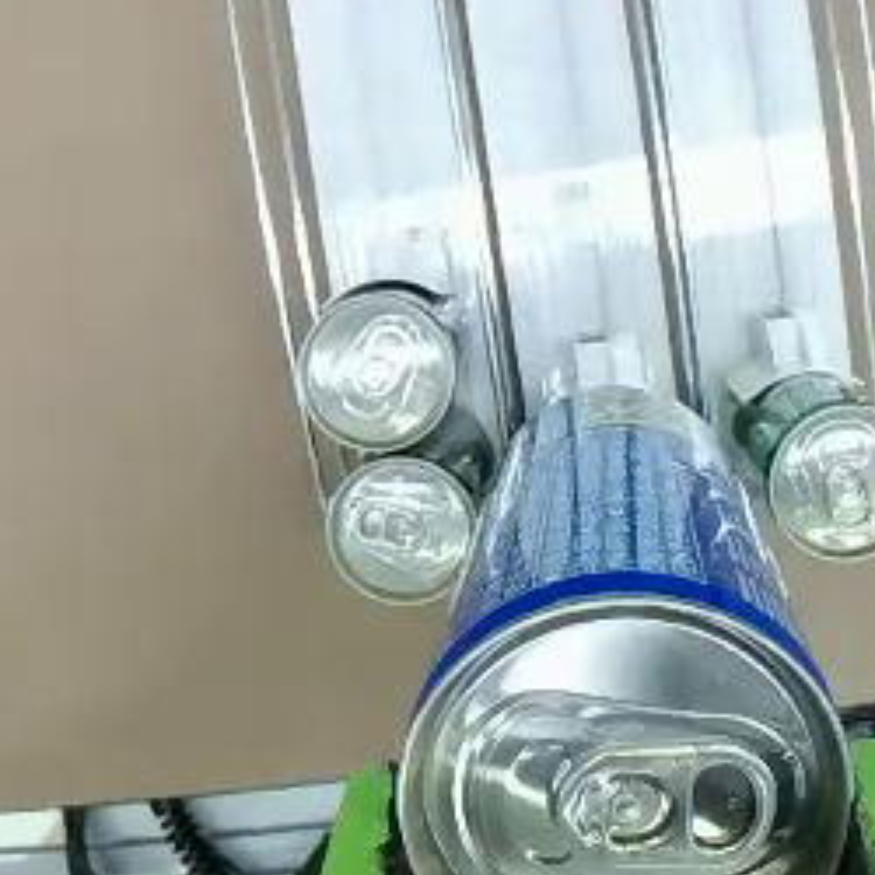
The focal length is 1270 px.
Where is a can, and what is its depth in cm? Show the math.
Pixel: (628, 761)
Edge pixels: (449, 636), (849, 776)
Apparent size = √((849 − 449)² + (776 − 636)²) = 424 px
True size ≈ 4.7 cm
Depth = focal length × true size ÷ apparent size = 1270 × 4.7 ÷ 424 = 14.1 cm
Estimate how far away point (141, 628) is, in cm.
56.9
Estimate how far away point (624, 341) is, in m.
0.521
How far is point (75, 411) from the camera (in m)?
0.546
